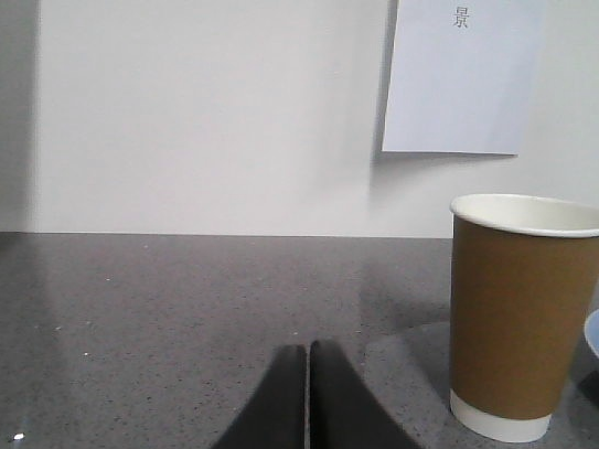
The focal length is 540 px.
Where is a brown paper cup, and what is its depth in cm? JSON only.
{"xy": [528, 254], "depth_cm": 27.7}
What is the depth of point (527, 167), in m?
0.718
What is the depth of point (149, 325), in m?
0.434
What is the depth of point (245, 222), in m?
0.706
